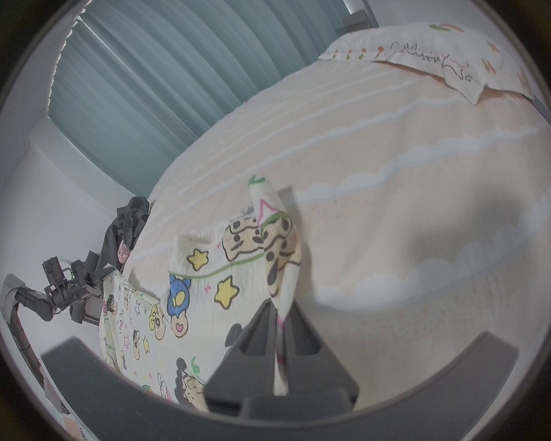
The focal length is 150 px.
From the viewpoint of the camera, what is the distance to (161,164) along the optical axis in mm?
1403

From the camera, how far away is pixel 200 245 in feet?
0.40

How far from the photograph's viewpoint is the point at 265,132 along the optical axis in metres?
0.24

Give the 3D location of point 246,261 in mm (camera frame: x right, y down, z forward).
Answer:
(-19, 26, 95)

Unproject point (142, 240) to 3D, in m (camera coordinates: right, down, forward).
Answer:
(-0.430, 0.064, 0.377)

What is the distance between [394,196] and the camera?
0.08 meters

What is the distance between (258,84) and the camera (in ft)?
2.92

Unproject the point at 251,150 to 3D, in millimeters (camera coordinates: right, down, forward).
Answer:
(-38, -113, 223)

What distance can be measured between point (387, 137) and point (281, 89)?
20.63 inches

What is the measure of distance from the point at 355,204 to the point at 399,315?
0.07 m

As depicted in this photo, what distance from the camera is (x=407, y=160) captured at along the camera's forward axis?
8.0cm

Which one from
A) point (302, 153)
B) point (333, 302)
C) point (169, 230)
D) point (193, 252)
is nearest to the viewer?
point (333, 302)

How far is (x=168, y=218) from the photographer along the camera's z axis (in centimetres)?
29.2

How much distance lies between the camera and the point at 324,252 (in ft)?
0.28

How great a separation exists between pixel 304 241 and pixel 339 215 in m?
0.03

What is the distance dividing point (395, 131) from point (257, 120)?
310mm

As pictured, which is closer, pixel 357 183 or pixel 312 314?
pixel 312 314

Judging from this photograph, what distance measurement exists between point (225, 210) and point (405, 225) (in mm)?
165

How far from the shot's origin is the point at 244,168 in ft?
0.65

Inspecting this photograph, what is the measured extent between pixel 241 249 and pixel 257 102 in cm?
62.7

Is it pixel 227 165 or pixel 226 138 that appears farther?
pixel 226 138

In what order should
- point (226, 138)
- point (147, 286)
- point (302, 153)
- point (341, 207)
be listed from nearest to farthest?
point (341, 207)
point (302, 153)
point (147, 286)
point (226, 138)

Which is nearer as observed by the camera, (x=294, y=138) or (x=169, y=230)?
(x=294, y=138)
